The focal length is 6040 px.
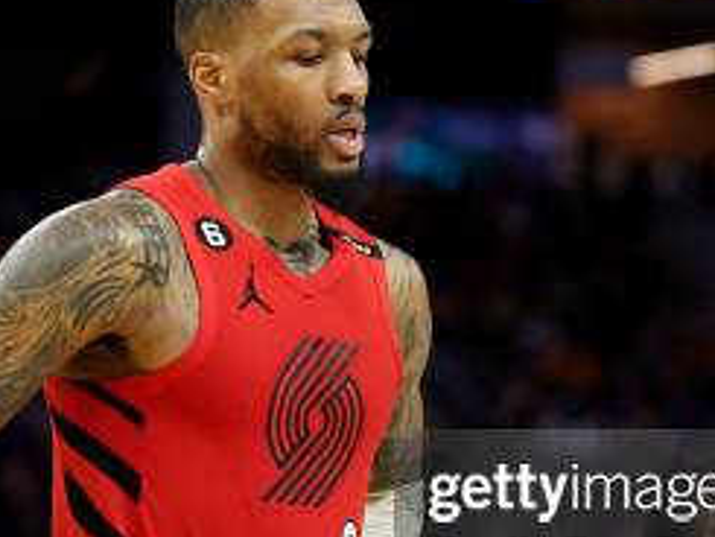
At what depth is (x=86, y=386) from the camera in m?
9.14

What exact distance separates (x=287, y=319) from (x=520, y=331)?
40.9m

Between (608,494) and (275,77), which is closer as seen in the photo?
(275,77)

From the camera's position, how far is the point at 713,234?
190 ft

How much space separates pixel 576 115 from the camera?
7578 cm

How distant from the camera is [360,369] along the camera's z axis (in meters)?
9.34

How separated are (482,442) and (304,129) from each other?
171 inches

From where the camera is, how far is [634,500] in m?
13.4

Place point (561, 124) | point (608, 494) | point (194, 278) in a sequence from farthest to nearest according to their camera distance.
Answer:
1. point (561, 124)
2. point (608, 494)
3. point (194, 278)

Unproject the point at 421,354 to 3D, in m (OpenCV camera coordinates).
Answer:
(0.11, 0.14, 9.97)

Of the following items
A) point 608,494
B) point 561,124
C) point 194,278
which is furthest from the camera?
point 561,124

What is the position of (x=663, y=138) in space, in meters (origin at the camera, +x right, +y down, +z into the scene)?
(3.74, -1.58, 73.80)

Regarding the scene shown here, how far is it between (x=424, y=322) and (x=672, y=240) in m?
47.8

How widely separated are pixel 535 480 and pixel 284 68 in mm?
4416

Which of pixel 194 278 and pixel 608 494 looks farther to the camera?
pixel 608 494

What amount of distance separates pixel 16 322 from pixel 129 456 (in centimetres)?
32

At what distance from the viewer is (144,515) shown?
8.98 metres

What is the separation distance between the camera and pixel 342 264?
9510mm

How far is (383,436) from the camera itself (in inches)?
390

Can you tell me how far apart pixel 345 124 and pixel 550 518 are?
4339 mm

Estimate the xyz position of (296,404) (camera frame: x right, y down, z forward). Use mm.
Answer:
(-92, 205, 9108)

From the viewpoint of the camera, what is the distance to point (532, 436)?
1365cm
